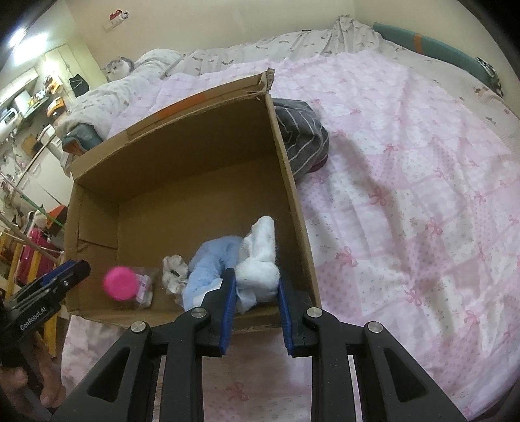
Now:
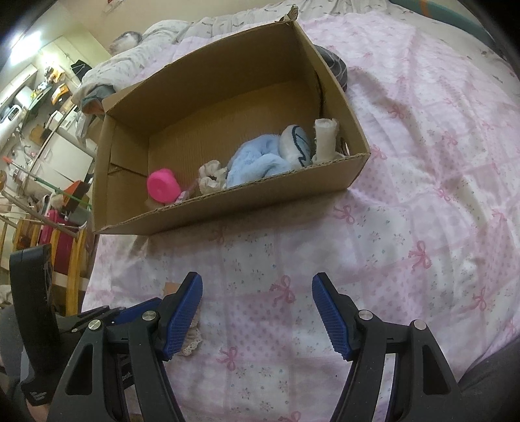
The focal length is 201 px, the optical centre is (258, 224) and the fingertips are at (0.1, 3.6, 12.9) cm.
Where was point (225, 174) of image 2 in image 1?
[186, 276]
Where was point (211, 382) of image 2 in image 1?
out of view
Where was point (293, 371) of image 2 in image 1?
out of view
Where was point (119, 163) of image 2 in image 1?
[87, 238]
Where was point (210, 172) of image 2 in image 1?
[173, 267]
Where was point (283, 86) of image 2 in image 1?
[254, 164]
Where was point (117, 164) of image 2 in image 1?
[86, 240]
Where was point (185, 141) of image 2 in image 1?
[152, 219]
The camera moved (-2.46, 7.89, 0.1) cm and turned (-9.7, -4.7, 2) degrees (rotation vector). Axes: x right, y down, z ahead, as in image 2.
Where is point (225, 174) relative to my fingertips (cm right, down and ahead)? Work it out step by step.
Same point in image 1: (186, 276)
Lens distortion: too large to triangulate
Depth by eye ≈ 21.9 cm
Right of the camera ≈ -3.7 cm
Down from the camera ≈ -5.7 cm
From the fingertips = (right, down, depth) - fingertips = (-3.7, -5.7, 21.9) - (0.1, 3.6, 12.9) = (-3.8, -9.3, 9.0) cm
Would the fingertips close on that exact spot? no
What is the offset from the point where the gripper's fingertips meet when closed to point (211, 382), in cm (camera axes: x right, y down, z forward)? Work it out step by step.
Same point in image 1: out of view, so can't triangulate
Depth by eye ≈ 14.8 cm
Right of the camera ≈ -4.6 cm
Down from the camera ≈ 15.5 cm
From the fingertips = (right, down, depth) - fingertips = (-4.6, 15.5, 14.8) - (0.1, 3.6, 12.9) = (-4.7, 11.9, 1.9) cm
Would the fingertips close on that exact spot? no
